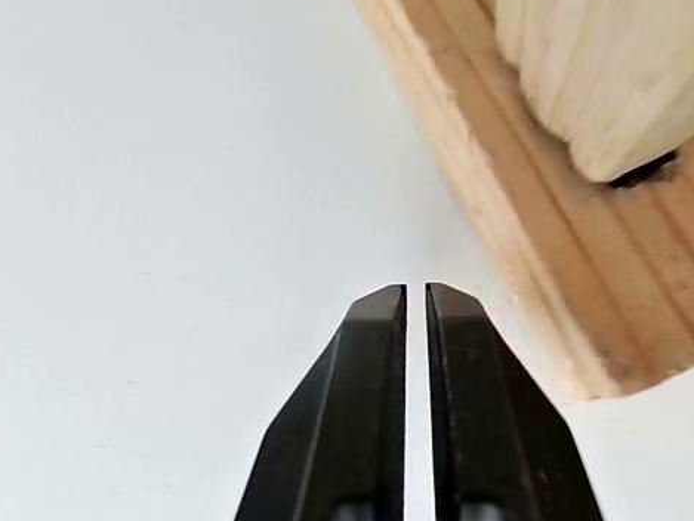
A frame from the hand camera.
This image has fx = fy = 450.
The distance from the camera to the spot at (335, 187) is 133 millimetres.
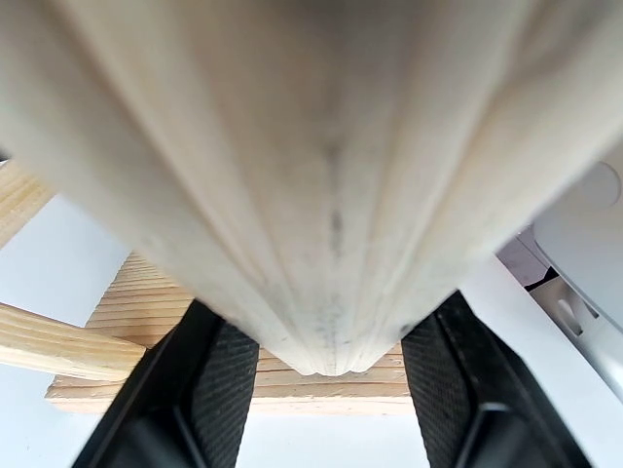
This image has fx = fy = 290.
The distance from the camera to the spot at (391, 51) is 27 millimetres.
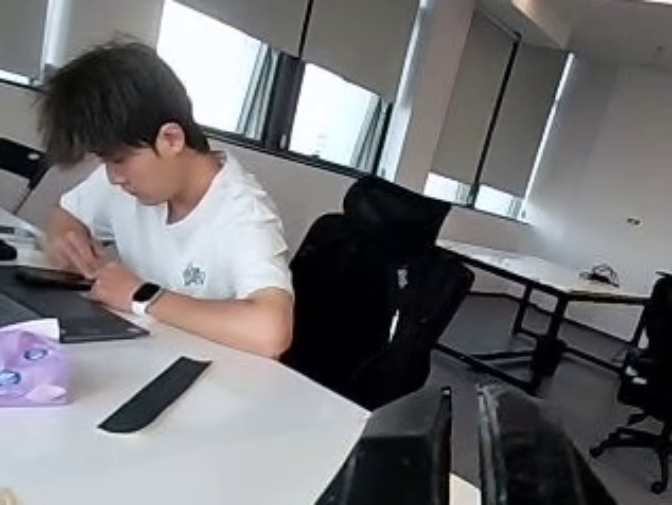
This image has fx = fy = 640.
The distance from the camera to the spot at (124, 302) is 1106 millimetres.
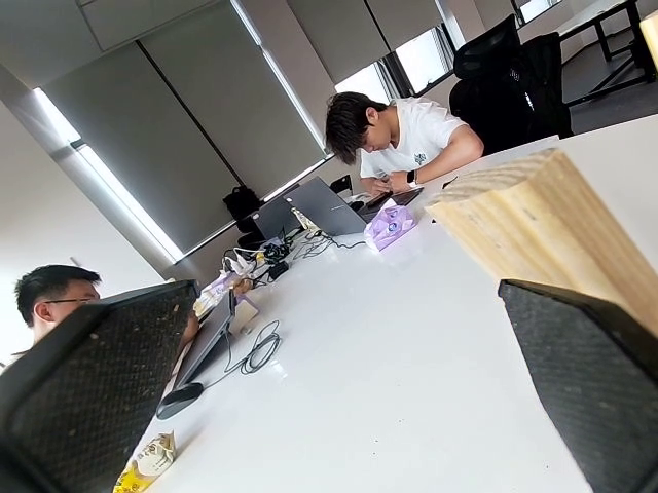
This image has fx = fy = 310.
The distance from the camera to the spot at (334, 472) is 317 millimetres.
